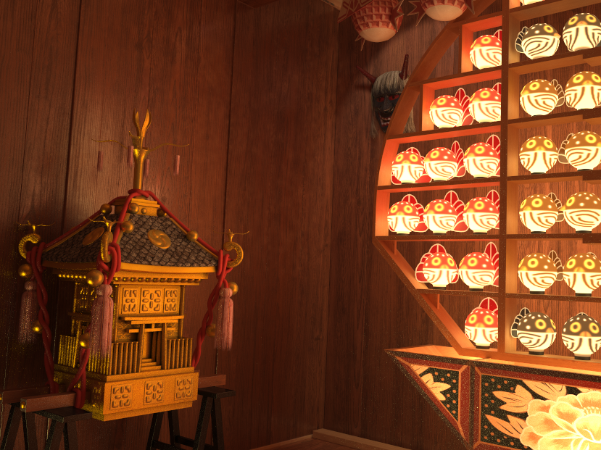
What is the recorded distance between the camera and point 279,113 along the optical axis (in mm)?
3489

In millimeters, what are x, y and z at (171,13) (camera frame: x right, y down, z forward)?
(-592, -976, 2991)

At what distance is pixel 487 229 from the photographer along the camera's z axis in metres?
2.47

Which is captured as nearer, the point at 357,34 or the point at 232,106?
the point at 232,106

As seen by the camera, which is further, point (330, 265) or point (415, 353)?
point (330, 265)

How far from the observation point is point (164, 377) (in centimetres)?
233

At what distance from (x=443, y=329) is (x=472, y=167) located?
2.13 feet

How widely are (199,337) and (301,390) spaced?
1.23m

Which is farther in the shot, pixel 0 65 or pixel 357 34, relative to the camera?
pixel 357 34

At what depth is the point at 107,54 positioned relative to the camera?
108 inches

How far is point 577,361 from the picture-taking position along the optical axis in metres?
2.15

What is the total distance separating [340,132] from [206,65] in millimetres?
985

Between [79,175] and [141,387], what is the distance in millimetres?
911

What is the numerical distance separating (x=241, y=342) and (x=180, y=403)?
0.88 metres

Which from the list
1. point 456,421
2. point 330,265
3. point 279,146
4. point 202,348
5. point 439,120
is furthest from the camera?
point 330,265

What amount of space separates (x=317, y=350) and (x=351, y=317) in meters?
0.27

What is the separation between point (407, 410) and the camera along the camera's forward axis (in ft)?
10.9

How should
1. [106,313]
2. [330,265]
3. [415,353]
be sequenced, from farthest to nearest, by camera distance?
[330,265] > [415,353] > [106,313]

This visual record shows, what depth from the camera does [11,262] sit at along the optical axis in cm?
246

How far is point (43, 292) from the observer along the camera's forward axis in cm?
241

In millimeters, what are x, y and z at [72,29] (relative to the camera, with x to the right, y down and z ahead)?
(-915, -788, 2641)

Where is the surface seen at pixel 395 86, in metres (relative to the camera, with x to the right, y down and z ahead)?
(0.52, -0.76, 3.45)

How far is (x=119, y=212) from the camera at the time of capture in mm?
2454
